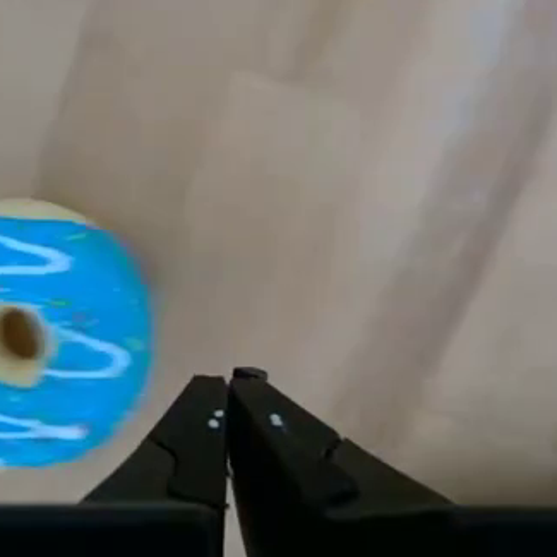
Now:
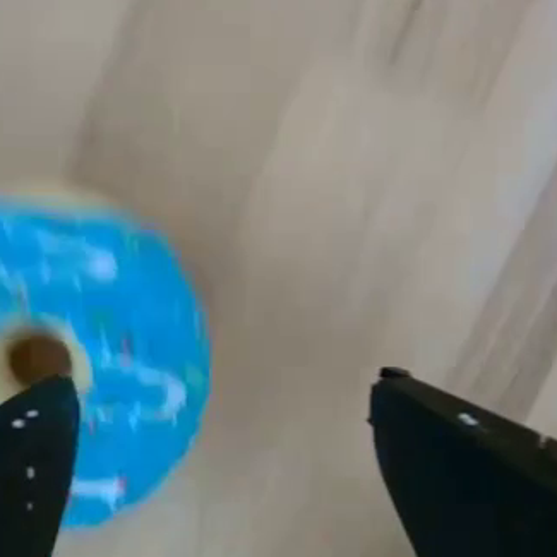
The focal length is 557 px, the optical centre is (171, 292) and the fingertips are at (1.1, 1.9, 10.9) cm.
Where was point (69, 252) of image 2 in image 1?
[35, 255]
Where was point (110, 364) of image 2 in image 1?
[69, 338]
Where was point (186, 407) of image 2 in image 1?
[132, 368]
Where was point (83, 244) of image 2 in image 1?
[45, 248]
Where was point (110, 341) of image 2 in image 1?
[69, 322]
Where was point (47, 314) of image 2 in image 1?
[20, 301]
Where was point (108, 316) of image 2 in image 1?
[68, 301]
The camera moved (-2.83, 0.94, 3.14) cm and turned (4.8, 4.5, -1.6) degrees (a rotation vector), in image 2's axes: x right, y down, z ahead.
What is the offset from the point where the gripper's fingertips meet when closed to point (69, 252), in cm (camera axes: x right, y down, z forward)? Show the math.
Match in image 1: (35, 255)
Lens distortion: small
Without the rotation = (35, 255) rotated by (-4.8, -4.5, 1.6) degrees = (-12, 297)
Disparity in x = -12 - 69 = -81 px
Pixels from centre = -12 - 171 = -183 px
Depth = (focal length * move right - pixels from centre * move ahead) / disparity = (557 * (-2.83) - (-183) * 3.14) / (-81) = (-1576.31 - (-574.62)) / (-81) = -1001.69 / (-81) = 12.4 cm
Right of the camera = (x - centre x) * depth / focal length = (69 - 171) * 12.4 / 557 = -2.3 cm
Down from the camera = (y - centre y) * depth / focal length = (252 - 292) * 12.4 / 557 = -0.9 cm
Offset = (right, down, depth) - fingertips = (-2.3, -0.9, 12.4) - (1.1, 1.9, 10.9) = (-3.4, -2.8, 1.5) cm
Between the fingers? no
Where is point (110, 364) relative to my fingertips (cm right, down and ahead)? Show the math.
Match in image 1: (69, 338)
Lens distortion: small
Without the rotation = (69, 338) rotated by (-4.8, -4.5, 1.6) degrees = (20, 383)
Disparity in x = 20 - 110 = -90 px
Pixels from centre = 20 - 171 = -151 px
Depth = (focal length * move right - pixels from centre * move ahead) / disparity = (557 * (-2.83) - (-151) * 3.14) / (-90) = (-1576.31 - (-474.14)) / (-90) = -1102.17 / (-90) = 12.2 cm
Right of the camera = (x - centre x) * depth / focal length = (110 - 171) * 12.2 / 557 = -1.3 cm
Down from the camera = (y - centre y) * depth / focal length = (364 - 292) * 12.2 / 557 = 1.6 cm
Offset = (right, down, depth) - fingertips = (-1.3, 1.6, 12.2) - (1.1, 1.9, 10.9) = (-2.4, -0.3, 1.3) cm
Between the fingers? maybe
